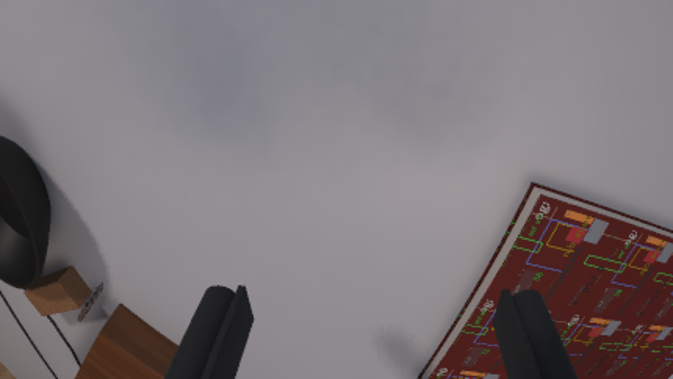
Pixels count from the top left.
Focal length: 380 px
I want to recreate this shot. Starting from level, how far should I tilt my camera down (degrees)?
62°.
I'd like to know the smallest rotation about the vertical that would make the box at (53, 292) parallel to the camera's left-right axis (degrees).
24°.
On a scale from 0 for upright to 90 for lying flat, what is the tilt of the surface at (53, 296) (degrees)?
90°.
